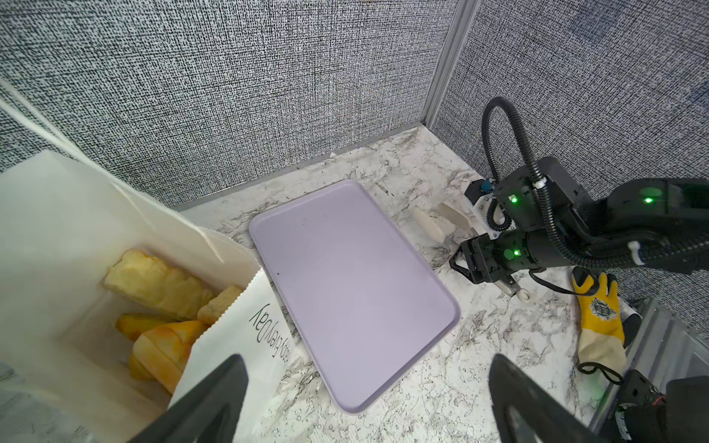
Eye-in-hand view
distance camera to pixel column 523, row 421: 3 in
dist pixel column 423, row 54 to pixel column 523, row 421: 31 in
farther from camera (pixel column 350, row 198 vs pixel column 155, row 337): Pixel column 350, row 198
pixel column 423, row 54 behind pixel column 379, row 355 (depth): 10 in
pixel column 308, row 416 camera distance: 14 in
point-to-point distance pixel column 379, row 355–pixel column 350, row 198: 12 in
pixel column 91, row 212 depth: 9 in
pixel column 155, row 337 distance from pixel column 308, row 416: 9 in
